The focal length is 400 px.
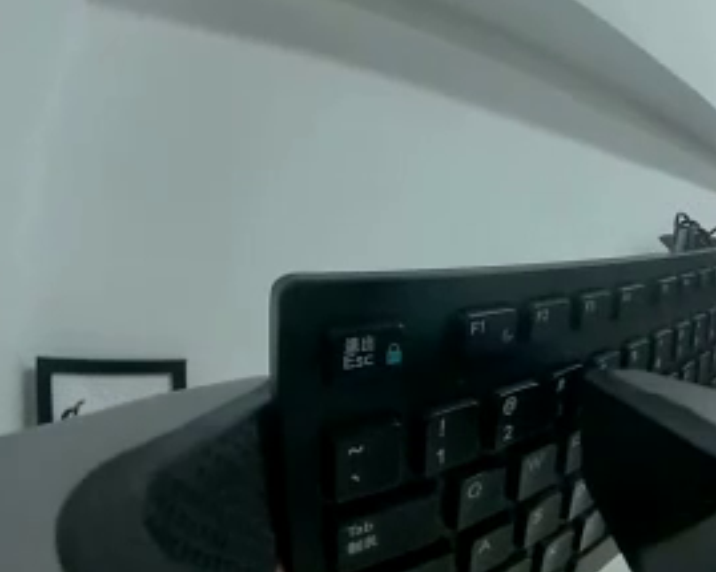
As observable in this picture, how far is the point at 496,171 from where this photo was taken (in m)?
0.598

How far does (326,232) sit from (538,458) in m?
0.413

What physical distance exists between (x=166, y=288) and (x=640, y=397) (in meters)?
0.441

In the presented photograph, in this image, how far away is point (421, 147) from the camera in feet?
1.760

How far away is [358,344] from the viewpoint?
0.307 ft

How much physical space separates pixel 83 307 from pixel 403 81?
18.78 inches

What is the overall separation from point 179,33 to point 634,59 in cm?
76.2

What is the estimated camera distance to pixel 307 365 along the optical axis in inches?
3.59

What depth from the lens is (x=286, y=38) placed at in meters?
0.438

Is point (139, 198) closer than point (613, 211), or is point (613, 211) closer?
point (139, 198)

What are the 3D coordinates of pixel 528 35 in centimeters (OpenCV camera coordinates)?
(28.6, -42.8, 55.7)

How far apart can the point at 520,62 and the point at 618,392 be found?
69.6 cm

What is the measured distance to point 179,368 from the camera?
0.443 m

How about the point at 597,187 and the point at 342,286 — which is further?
the point at 597,187

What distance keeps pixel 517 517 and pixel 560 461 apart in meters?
0.021

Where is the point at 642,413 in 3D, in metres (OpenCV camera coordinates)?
(0.060, 0.031, 0.075)

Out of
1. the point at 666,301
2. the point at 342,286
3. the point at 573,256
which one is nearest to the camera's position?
the point at 342,286

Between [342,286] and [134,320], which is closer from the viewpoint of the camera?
[342,286]

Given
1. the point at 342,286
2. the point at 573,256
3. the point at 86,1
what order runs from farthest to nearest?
the point at 573,256 → the point at 86,1 → the point at 342,286

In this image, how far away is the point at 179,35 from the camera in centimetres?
39.1

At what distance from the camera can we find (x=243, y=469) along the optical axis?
0.280 ft

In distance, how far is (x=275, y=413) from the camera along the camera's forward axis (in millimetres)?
93

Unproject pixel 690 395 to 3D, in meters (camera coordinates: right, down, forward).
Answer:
(0.074, 0.030, 0.075)
